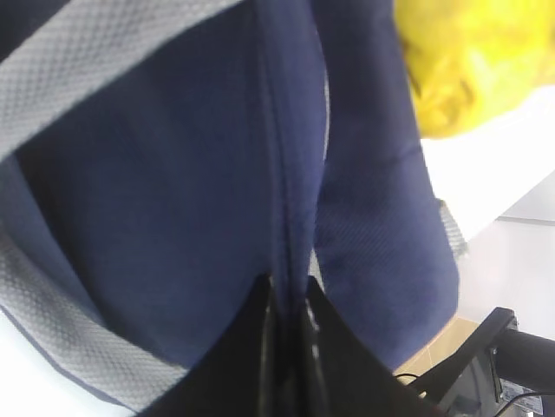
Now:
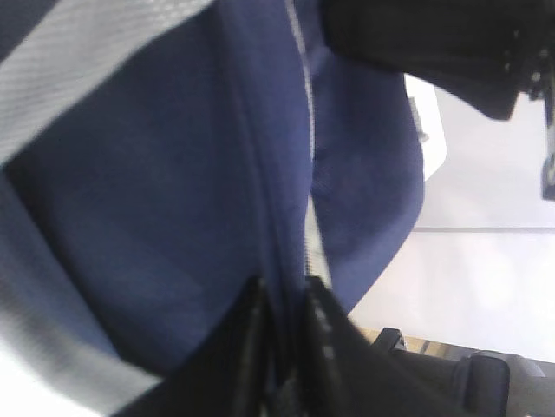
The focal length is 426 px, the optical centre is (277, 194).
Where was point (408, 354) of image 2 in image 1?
[518, 333]
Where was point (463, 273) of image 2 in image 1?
out of view
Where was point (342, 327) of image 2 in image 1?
on the gripper
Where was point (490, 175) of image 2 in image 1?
out of view
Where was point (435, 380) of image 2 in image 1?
[549, 361]
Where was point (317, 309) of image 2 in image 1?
on the gripper
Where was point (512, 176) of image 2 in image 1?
out of view
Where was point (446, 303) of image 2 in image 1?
[552, 298]
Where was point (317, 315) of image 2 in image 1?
on the gripper
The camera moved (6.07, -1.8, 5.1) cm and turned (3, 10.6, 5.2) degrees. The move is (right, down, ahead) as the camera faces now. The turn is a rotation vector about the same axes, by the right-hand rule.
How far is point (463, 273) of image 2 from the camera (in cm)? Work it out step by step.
Match in image 1: out of view, so can't triangulate
Estimated depth: about 101.8 cm
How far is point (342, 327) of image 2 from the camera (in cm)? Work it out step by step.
Match in image 1: it moves with the camera, so can't triangulate
Estimated depth: about 8.8 cm
